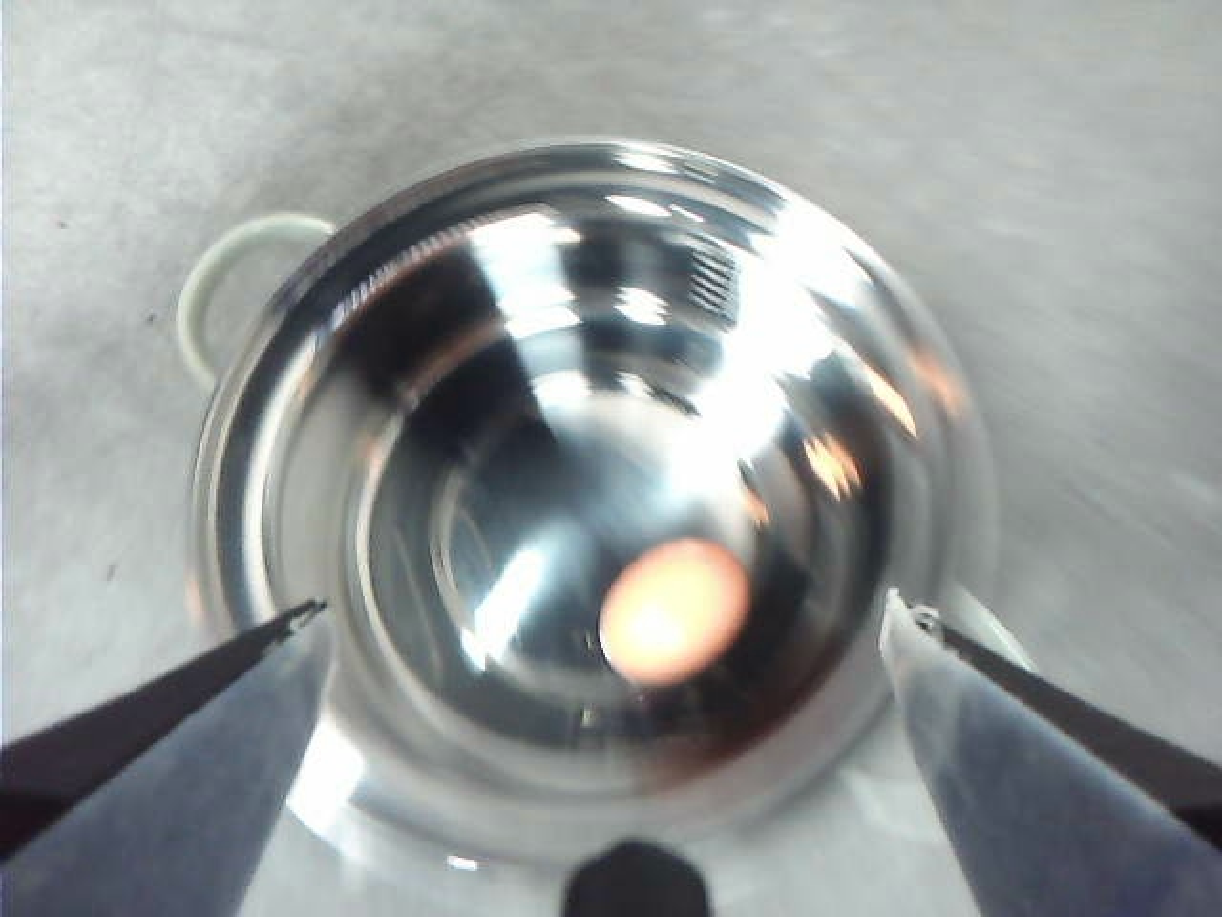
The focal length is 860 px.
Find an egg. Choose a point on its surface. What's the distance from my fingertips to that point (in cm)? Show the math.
Where the fingertips would meet: at (625, 622), depth ~ 13.4 cm
Egg: at (669, 608), depth ~ 33.8 cm
Ahead = object depth - fingertip depth = 33.8 - 13.4 = 20.4 cm
Right of the fingertips ~ 1.7 cm
Down from the fingertips ~ 3.4 cm
Total distance = sqrt(ahead**2 + right**2 + down**2) = sqrt(20.4**2 + 1.7**2 + 3.4**2) = 20.8 cm
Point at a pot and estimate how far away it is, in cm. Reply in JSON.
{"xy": [247, 440], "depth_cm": 27.0}
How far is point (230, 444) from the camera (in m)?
0.267
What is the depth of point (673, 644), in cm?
33.3
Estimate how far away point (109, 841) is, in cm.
7.9
